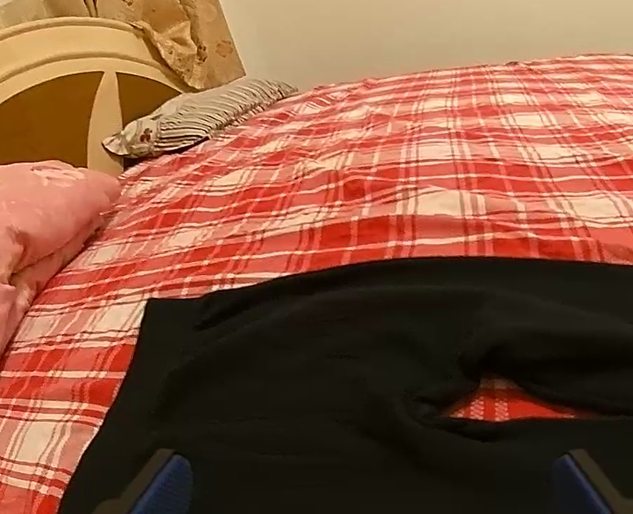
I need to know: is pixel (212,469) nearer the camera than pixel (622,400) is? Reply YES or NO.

NO

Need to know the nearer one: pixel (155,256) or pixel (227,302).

pixel (227,302)

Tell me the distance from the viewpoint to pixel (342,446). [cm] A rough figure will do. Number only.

20

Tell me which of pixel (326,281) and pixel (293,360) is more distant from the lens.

pixel (326,281)

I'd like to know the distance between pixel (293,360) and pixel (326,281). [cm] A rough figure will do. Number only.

8

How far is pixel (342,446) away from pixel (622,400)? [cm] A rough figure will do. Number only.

15

